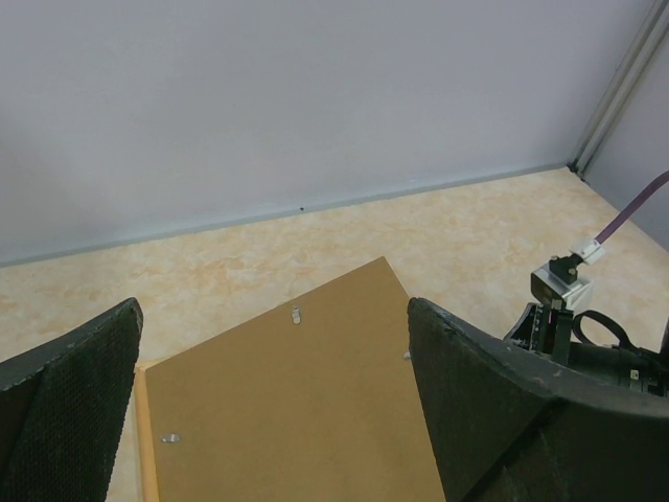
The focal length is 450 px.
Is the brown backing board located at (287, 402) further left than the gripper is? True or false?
false
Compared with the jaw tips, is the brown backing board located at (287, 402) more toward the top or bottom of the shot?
bottom
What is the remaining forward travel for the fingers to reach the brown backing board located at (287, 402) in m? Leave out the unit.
0.088
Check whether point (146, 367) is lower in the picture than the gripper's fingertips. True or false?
true
